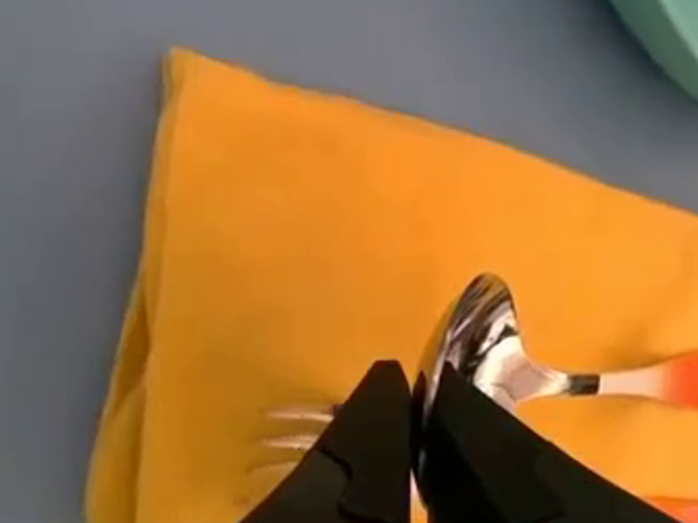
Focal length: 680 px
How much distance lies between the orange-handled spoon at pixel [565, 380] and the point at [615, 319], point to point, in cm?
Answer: Estimated: 3.0 centimeters.
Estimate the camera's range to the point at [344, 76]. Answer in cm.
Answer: That's 17.3 centimeters.
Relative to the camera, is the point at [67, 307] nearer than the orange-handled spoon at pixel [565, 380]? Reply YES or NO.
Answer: YES
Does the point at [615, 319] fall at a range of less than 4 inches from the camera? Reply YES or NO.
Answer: NO
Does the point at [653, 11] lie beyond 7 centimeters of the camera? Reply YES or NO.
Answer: YES
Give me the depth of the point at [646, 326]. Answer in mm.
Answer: 217 millimeters from the camera.
